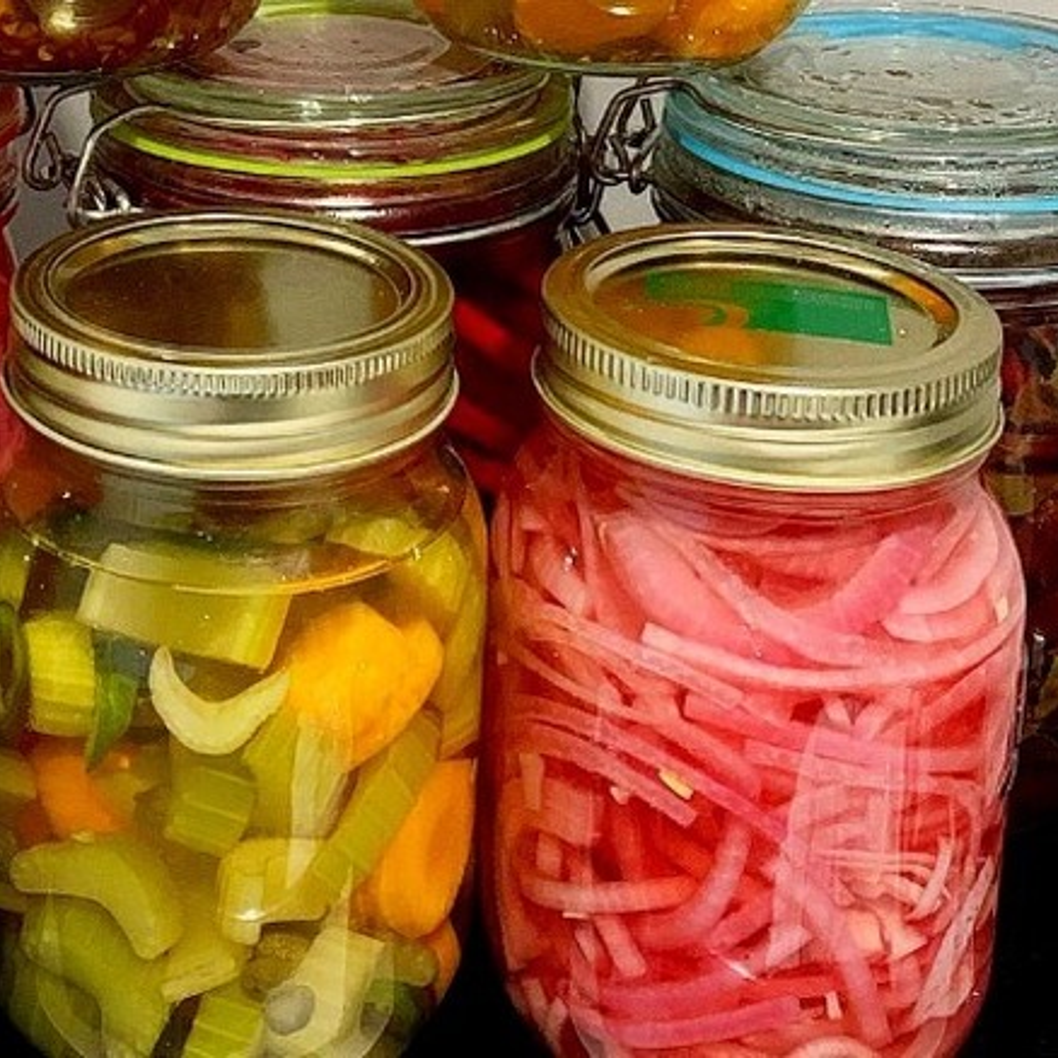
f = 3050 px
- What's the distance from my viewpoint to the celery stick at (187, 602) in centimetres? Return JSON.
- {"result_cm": 47.2}
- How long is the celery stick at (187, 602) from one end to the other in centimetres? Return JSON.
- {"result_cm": 3.1}
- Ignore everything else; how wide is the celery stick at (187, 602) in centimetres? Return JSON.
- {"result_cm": 1.6}
